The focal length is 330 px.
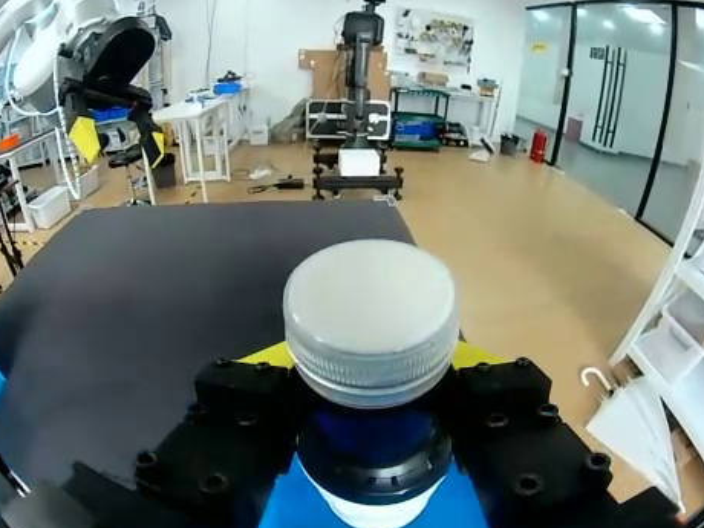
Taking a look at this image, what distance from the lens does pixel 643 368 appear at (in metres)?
0.843

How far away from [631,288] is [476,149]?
9.237 ft

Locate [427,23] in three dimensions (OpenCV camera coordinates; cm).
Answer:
(91.6, -309.8, 326.4)

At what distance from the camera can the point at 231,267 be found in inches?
16.41

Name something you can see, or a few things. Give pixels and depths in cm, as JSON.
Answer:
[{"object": "bottle", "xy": [371, 320], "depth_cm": 7.3}]

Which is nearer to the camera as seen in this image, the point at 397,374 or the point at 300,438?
the point at 397,374

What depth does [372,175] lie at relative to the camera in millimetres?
2349

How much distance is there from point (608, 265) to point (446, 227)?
120.1cm

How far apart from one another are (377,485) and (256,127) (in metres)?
4.070

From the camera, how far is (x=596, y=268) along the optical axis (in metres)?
1.673

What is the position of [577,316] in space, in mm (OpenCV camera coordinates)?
(1134, 307, 1352)

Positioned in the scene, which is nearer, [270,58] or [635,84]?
[635,84]

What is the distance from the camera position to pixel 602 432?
0.813m

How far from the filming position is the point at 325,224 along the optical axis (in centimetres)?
51.9

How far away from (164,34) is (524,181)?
4.480m

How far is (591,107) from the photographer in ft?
8.755

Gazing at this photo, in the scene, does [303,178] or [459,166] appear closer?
[303,178]

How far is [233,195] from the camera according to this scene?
242.1 cm
